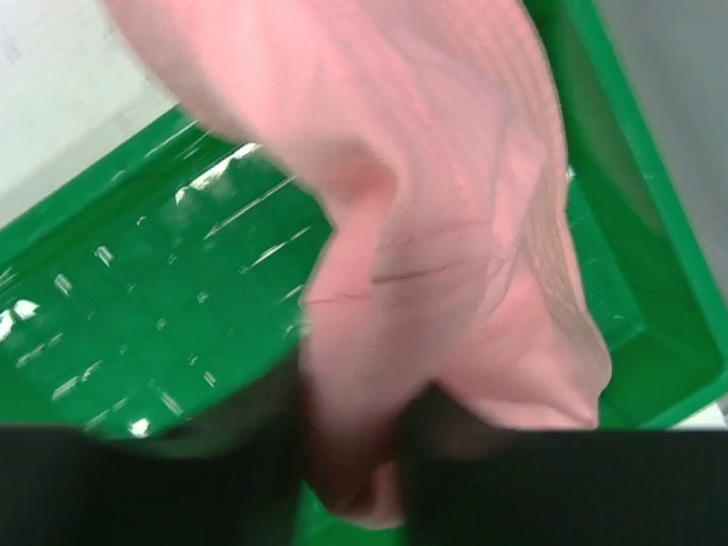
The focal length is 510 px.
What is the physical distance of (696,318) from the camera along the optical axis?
0.803ft

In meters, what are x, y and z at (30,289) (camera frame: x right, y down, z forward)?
(-0.169, 0.009, 0.257)

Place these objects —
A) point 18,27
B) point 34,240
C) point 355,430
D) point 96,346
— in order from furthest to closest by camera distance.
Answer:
point 96,346 > point 18,27 > point 34,240 > point 355,430

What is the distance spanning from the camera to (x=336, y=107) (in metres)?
0.097

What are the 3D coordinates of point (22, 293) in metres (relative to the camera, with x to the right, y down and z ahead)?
(-0.173, 0.011, 0.257)

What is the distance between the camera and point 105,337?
0.267 meters

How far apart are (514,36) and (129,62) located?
0.626 ft

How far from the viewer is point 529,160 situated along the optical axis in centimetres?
11.3

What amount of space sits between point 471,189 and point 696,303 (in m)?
0.198

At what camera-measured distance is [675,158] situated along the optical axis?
0.277 metres

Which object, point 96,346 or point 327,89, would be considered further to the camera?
point 96,346

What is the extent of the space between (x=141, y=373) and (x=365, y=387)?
0.719ft

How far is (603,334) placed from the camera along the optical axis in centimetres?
29.4

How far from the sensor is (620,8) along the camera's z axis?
249 mm

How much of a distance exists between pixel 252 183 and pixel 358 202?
0.162 meters

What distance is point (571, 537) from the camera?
0.030 meters

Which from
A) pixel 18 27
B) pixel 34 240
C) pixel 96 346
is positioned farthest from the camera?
pixel 96 346

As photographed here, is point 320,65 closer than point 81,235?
Yes

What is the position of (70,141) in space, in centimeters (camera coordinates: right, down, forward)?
(-14.1, -6.3, 24.5)

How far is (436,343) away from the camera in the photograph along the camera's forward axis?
99 mm

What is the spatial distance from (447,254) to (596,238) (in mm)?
218

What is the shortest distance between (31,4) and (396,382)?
0.248 metres

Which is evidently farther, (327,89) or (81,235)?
(81,235)
